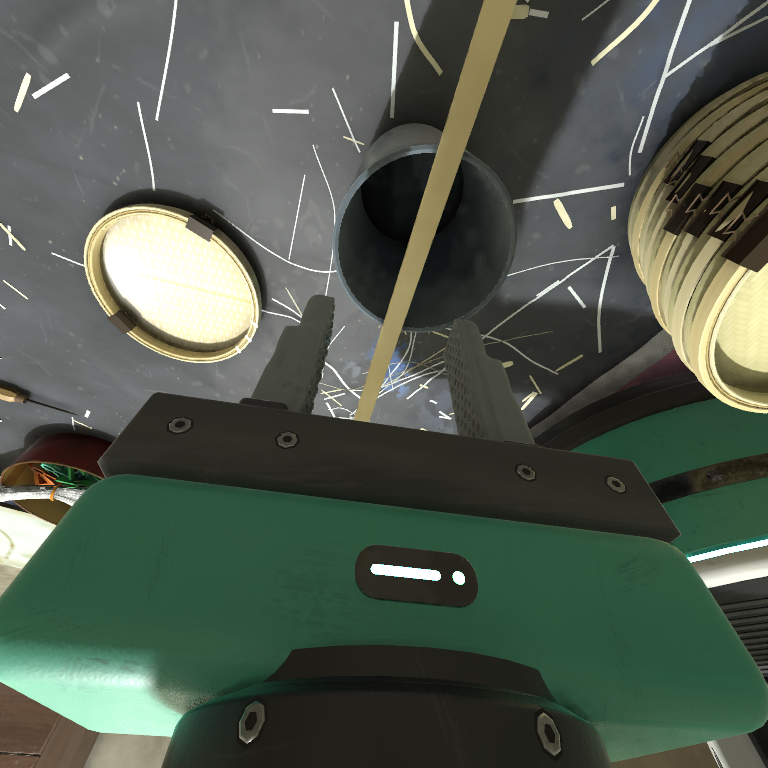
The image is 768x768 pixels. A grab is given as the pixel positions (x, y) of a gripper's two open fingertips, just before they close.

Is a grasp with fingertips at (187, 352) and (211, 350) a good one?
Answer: No

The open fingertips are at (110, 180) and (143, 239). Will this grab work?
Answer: Yes

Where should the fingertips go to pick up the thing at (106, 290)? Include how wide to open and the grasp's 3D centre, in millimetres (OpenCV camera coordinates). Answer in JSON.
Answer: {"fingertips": [[96, 210], [124, 235]], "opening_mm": 31, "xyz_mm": [-292, -172, 385]}

